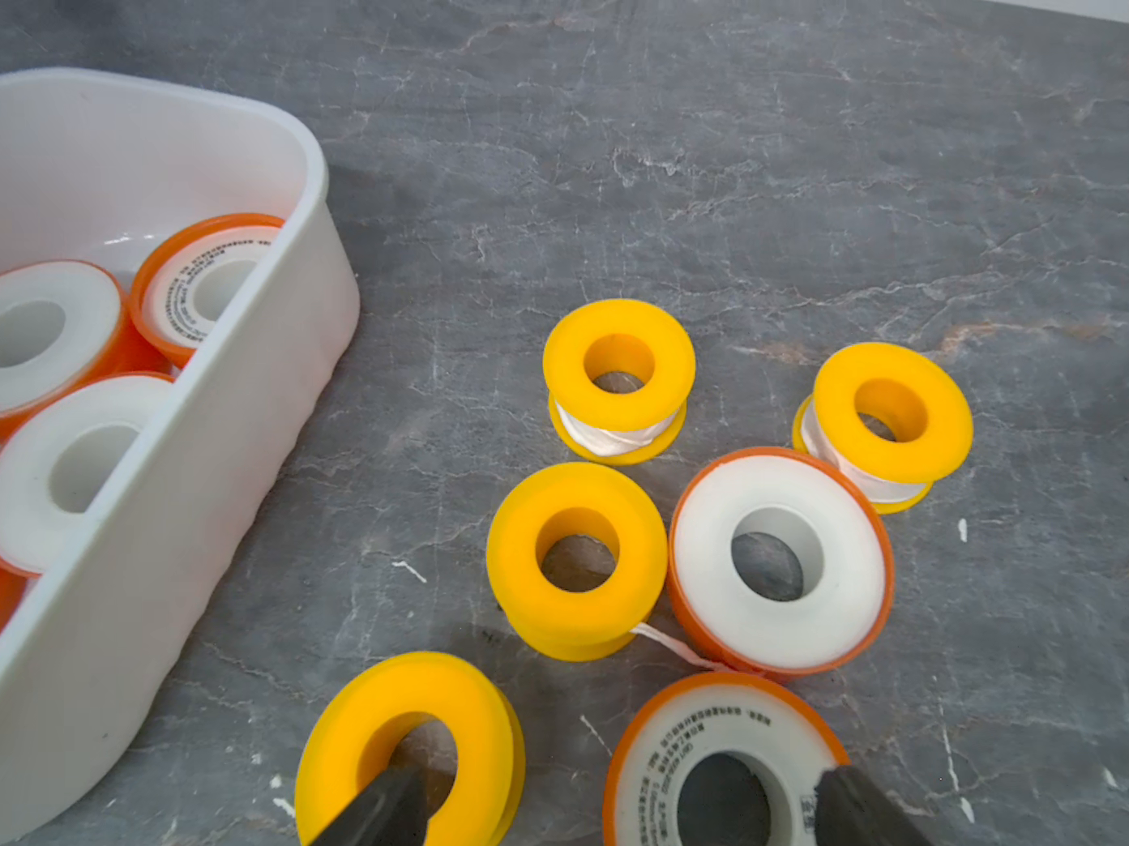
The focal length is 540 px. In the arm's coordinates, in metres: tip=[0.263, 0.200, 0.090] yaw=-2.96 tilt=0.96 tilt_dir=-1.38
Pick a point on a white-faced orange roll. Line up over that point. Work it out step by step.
White-faced orange roll: pixel (48, 474)
Where the gripper would land: (626, 797)
Error right in the image ~ -0.188 m
Error up in the image ~ 0.084 m
Image right, in the arm's axes = (cos(yaw), sin(yaw)) = (cos(-2.96), sin(-2.96)) = (-0.984, -0.181)
Image up, in the arm's axes = (-sin(yaw), cos(yaw)) = (0.181, -0.984)
Move = error right * image right + error up * image up = -0.188 * (-0.984, -0.181) + 0.084 * (0.181, -0.984) = (0.200, -0.049) m
Goal = tip + move = (0.263, 0.200) + (0.200, -0.049) = (0.463, 0.151) m
Length of the move = sqrt(0.200**2 + (-0.049)**2) = 0.206 m
Already lined up (within 0.02 m)? 0.206 >= 0.02, so no
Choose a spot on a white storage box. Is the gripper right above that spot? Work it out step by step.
White storage box: pixel (32, 167)
Where the gripper would land: (626, 797)
Error right in the image ~ -0.240 m
Error up in the image ~ 0.208 m
Image right, in the arm's axes = (cos(yaw), sin(yaw)) = (cos(-2.96), sin(-2.96)) = (-0.984, -0.181)
Image up, in the arm's axes = (-sin(yaw), cos(yaw)) = (0.181, -0.984)
Move = error right * image right + error up * image up = -0.240 * (-0.984, -0.181) + 0.208 * (0.181, -0.984) = (0.274, -0.161) m
Goal = tip + move = (0.263, 0.200) + (0.274, -0.161) = (0.537, 0.039) m
Length of the move = sqrt(0.274**2 + (-0.161)**2) = 0.318 m
Lined up (within 0.02 m)? 0.318 >= 0.02, so no
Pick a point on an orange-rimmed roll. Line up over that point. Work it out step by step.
Orange-rimmed roll: pixel (767, 491)
Where the gripper would land: (626, 797)
Error right in the image ~ 0.048 m
Error up in the image ~ 0.087 m
Image right, in the arm's axes = (cos(yaw), sin(yaw)) = (cos(-2.96), sin(-2.96)) = (-0.984, -0.181)
Image up, in the arm's axes = (-sin(yaw), cos(yaw)) = (0.181, -0.984)
Move = error right * image right + error up * image up = 0.048 * (-0.984, -0.181) + 0.087 * (0.181, -0.984) = (-0.031, -0.094) m
Goal = tip + move = (0.263, 0.200) + (-0.031, -0.094) = (0.232, 0.106) m
Length of the move = sqrt((-0.031)**2 + (-0.094)**2) = 0.099 m
Already lined up (within 0.02 m)? 0.099 >= 0.02, so no
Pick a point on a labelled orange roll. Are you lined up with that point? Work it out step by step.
Labelled orange roll: pixel (194, 271)
Where the gripper would land: (626, 797)
Error right in the image ~ -0.174 m
Error up in the image ~ 0.172 m
Image right, in the arm's axes = (cos(yaw), sin(yaw)) = (cos(-2.96), sin(-2.96)) = (-0.984, -0.181)
Image up, in the arm's axes = (-sin(yaw), cos(yaw)) = (0.181, -0.984)
Move = error right * image right + error up * image up = -0.174 * (-0.984, -0.181) + 0.172 * (0.181, -0.984) = (0.202, -0.138) m
Goal = tip + move = (0.263, 0.200) + (0.202, -0.138) = (0.465, 0.062) m
Length of the move = sqrt(0.202**2 + (-0.138)**2) = 0.245 m
Lined up (within 0.02 m)? 0.245 >= 0.02, so no
